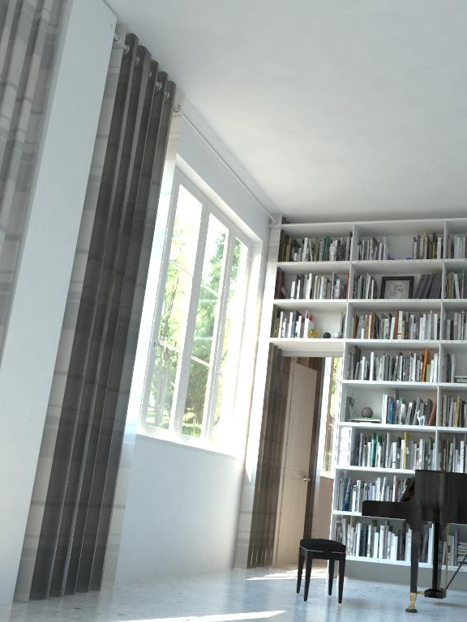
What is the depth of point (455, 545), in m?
5.843
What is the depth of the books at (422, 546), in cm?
592.3
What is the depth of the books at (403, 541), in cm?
598.8
